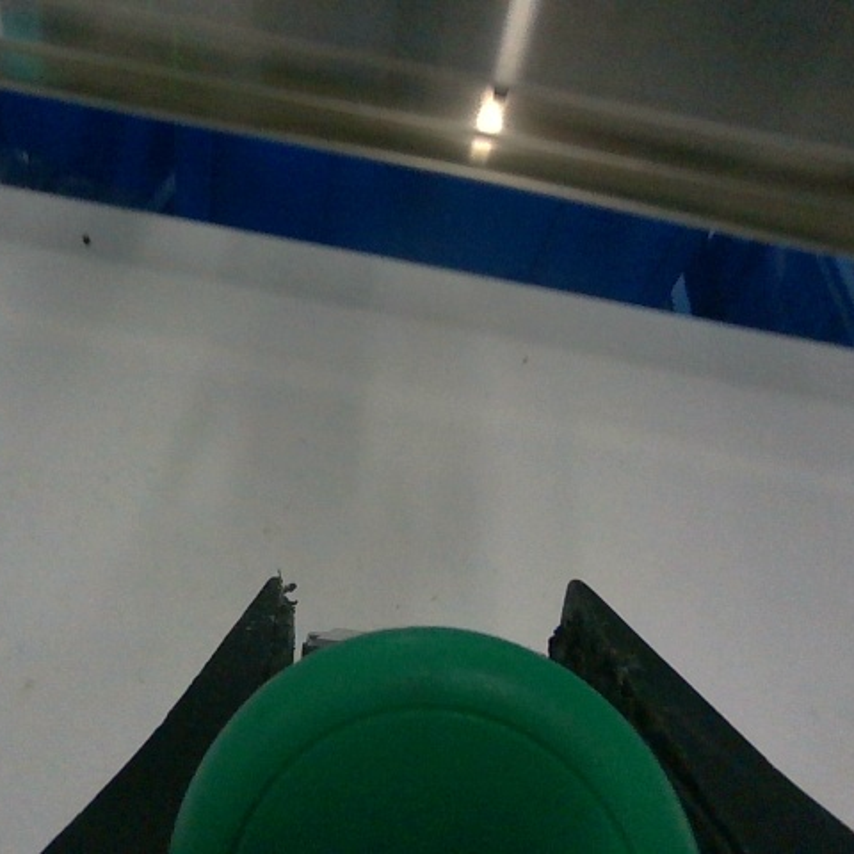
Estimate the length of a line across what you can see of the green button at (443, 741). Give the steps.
Real size ~ 4.0 cm
Edge pixels: (217, 741), (641, 741)
Size in pixels = 641 - 217 = 424 px
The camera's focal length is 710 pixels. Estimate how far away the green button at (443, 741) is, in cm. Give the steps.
Distance = focal length * real size / size in pixels = 710 * 4.0 / 424 = 6.7 cm
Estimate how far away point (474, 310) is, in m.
0.332
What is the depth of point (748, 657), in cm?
25.3
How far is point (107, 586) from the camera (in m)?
0.234
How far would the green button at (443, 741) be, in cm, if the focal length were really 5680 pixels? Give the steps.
Distance = focal length * real size / size in pixels = 5680 * 4.0 / 424 = 53.6 cm
